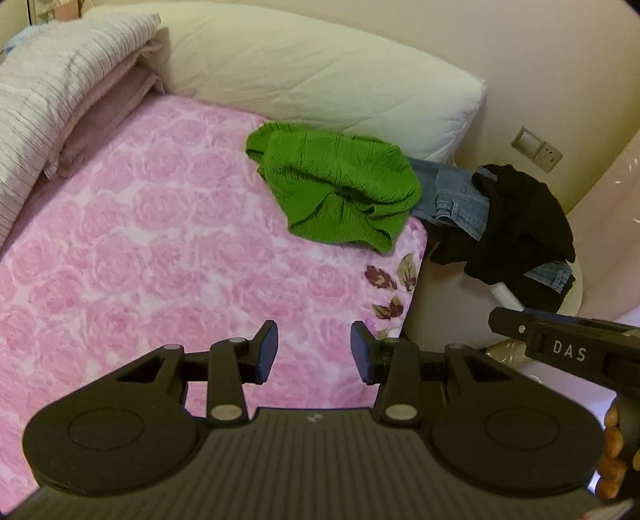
Q1. How far does the camera sit from the pink rose bedspread at column 160, row 247?
[1] 126 mm [2] 246 mm [3] 478 mm [4] 65 mm
A1. [3] 478 mm

Q2. Give me the depth of the white bin at column 508, row 296.
[1] 292 mm [2] 530 mm
A2. [2] 530 mm

Q3. How far does the white pillow at column 320, row 75 sit from the pink rose bedspread at column 160, row 247?
[1] 161 mm [2] 283 mm [3] 496 mm [4] 92 mm
A3. [3] 496 mm

Q4. How long would a straight line from the surface at column 504, row 40 to the white bin at column 508, row 296 be?
[1] 617 mm [2] 315 mm
A4. [1] 617 mm

Q5. distance the surface at column 532, row 171 and the surface at column 210, row 160
[1] 1354 mm [2] 909 mm [3] 610 mm
A5. [2] 909 mm

Q6. camera to the white pillow at column 320, row 75 distance pls
[1] 575 mm [2] 285 mm [3] 1159 mm
A6. [1] 575 mm

Q7. Let me know the depth of the surface at column 504, row 40.
[1] 464 mm [2] 312 mm [3] 209 mm
A7. [1] 464 mm

